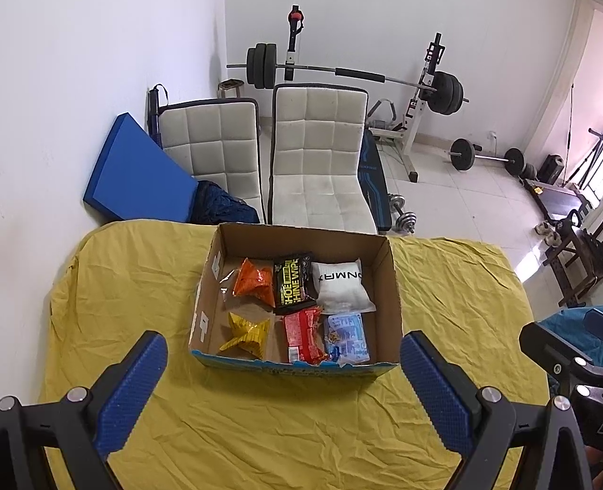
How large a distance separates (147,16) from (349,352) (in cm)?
117.0

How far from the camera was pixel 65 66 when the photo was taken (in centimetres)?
39.5

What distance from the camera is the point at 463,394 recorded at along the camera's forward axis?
7.0 centimetres

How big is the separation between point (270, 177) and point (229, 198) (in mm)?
273

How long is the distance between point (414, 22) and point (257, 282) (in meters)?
2.195

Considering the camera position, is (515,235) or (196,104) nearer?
(196,104)

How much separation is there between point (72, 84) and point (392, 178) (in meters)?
2.054

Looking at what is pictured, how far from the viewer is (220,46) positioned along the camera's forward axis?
5.390 ft

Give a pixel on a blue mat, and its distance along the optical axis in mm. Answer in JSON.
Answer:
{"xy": [128, 176], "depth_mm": 700}

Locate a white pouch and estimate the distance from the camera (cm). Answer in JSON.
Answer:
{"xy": [341, 283], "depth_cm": 54.2}

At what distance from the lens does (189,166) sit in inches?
41.39

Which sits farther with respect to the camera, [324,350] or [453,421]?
[324,350]

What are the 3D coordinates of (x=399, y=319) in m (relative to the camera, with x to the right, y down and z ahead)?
(0.169, 0.127, 0.467)

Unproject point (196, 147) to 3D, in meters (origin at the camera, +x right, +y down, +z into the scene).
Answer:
(-0.394, -0.373, 1.009)

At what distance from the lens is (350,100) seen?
1.093m

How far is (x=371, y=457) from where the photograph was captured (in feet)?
1.325

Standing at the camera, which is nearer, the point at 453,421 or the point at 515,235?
the point at 453,421

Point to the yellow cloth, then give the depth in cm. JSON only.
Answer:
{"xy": [279, 447], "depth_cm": 40.7}

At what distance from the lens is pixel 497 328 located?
578 mm

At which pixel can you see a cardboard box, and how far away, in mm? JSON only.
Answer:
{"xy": [388, 285], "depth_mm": 533}

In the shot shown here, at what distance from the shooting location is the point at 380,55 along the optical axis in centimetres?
180.3
